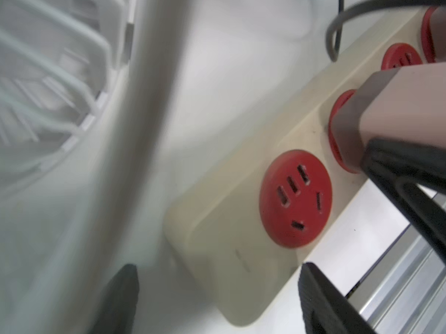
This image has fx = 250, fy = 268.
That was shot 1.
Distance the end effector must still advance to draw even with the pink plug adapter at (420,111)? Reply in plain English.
12 millimeters or so.
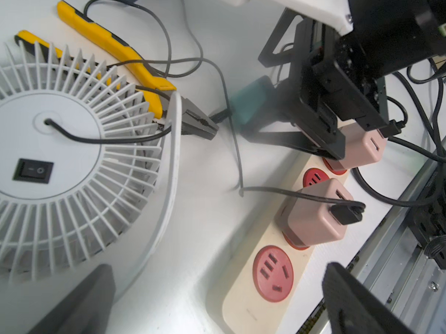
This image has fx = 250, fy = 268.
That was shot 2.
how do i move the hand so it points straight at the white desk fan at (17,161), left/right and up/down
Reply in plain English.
Move 100 millimeters left and 20 millimeters up.
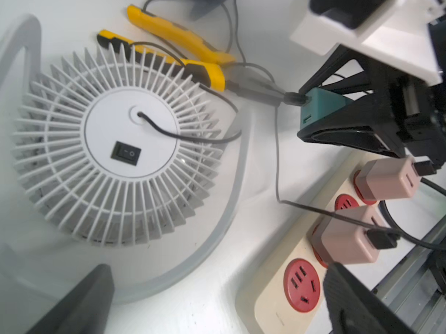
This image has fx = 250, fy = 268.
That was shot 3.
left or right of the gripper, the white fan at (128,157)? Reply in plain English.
Hmm, left.
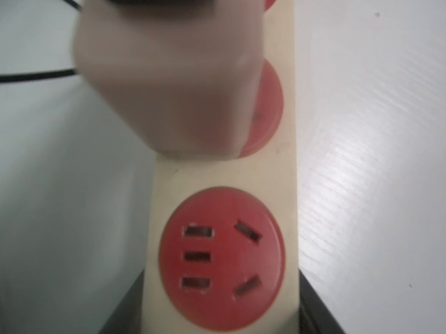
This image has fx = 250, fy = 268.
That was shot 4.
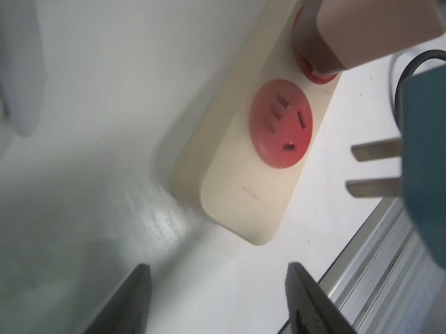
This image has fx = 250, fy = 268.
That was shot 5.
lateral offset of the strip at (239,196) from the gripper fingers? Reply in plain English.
It comes to 9 millimeters right.
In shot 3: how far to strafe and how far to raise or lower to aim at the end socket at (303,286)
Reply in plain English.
The move is 71 millimeters right and 110 millimeters down.
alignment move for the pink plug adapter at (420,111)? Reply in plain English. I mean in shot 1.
The offset is 65 millimeters right and 57 millimeters up.
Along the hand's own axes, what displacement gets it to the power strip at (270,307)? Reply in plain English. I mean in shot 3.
The power strip at (270,307) is 41 millimeters right, 110 millimeters down and 51 millimeters forward.
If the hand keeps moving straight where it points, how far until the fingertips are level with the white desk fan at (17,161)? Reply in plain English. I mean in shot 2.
I'd say 42 millimeters.
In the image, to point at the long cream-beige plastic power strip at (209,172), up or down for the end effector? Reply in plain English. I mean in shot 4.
Up, in the camera frame.
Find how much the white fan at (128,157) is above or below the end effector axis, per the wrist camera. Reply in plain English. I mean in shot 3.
9 millimeters up relative to the gripper axis.
